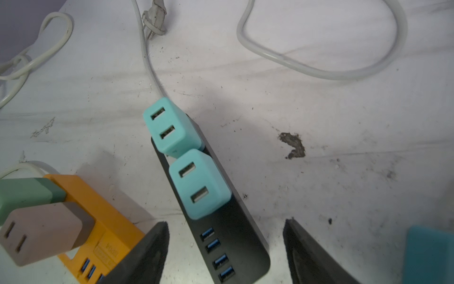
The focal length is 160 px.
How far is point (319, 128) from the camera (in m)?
0.17
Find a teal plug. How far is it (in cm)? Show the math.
Position in the image: (204, 190)
Edge pixels: (182, 155), (214, 211)
Apparent size = √((214 - 182)² + (211 - 155)²) = 64 px
Actual size ≈ 4.1 cm
Distance = focal length × actual size / apparent size = 160 × 4.1 / 64 = 10.2 cm
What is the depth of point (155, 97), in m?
0.23
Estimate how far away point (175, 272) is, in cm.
16.3
